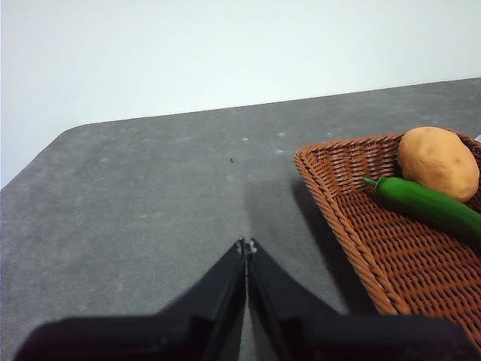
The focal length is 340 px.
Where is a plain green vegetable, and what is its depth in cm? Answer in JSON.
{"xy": [406, 197], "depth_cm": 33.2}
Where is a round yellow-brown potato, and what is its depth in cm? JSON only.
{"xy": [434, 159], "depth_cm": 33.2}
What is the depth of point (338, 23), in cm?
72.5
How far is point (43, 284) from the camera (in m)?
0.322
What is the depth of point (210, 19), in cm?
68.9
